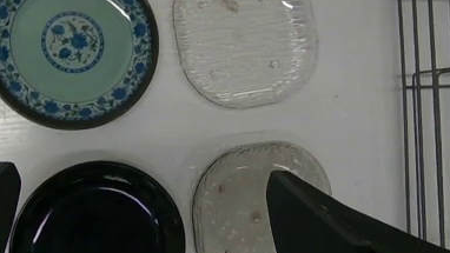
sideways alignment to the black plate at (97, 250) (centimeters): 4.8 left
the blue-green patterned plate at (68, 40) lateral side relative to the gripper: left
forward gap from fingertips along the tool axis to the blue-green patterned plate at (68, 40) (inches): 9.0
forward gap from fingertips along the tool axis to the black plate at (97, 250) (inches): 3.4
